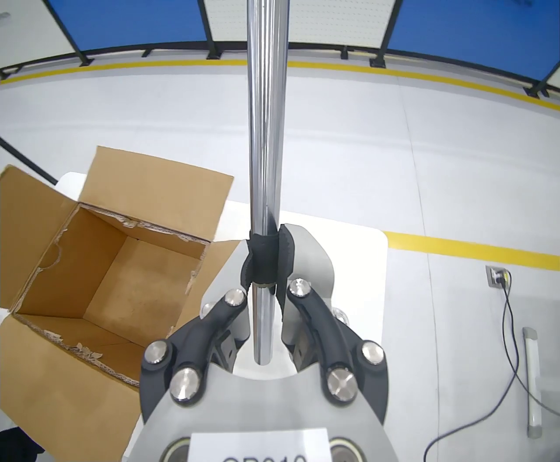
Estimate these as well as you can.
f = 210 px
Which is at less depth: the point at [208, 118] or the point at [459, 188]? The point at [459, 188] is in front.
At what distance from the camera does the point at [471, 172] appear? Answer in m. The point at [471, 172] sits about 1.28 m away.
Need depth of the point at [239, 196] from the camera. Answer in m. Approximately 1.20 m.
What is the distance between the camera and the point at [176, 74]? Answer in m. It's 1.68 m away.
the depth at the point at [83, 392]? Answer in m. I'd estimate 0.26 m.
